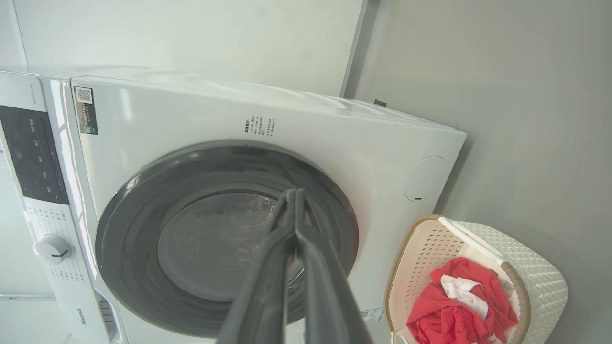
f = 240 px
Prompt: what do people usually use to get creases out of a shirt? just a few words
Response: a hot iron

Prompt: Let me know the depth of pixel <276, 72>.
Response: Around 90.5cm.

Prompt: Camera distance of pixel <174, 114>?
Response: Roughly 34.7cm from the viewpoint.

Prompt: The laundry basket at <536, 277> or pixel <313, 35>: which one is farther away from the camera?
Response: It would be pixel <313, 35>.

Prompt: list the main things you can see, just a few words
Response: washing machine, basket, clothes, gripper

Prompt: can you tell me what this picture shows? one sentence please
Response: a sideways view of a white front-loading machine with a round dark door, with a basket of clothes beside it and a dark gripper in front.

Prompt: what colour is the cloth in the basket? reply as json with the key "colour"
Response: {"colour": "red"}

